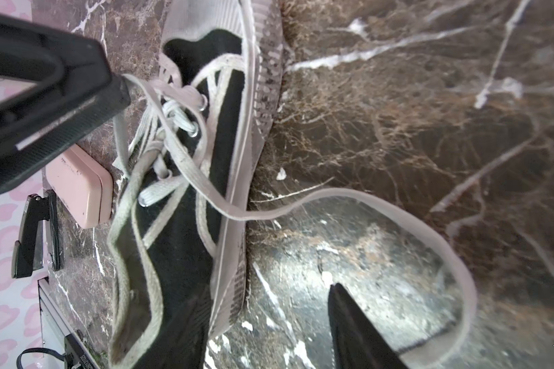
For the tool tip to get to the sneaker at 187,161, move it 1.6 inches to the left, 1.5 inches up and 1.8 inches forward.
The fingertips would come level with the pink case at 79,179 after a forward move of 7.4 inches.
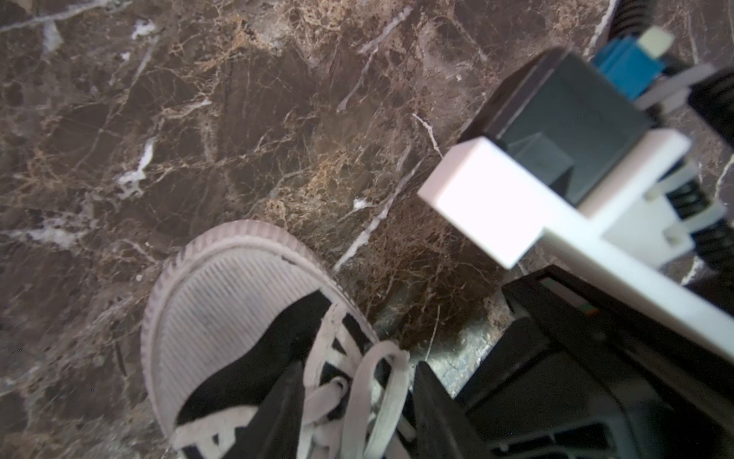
For the tool tip to get to the sneaker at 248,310, move it 1.7 inches to the left, 0.6 inches up and 0.7 inches forward.
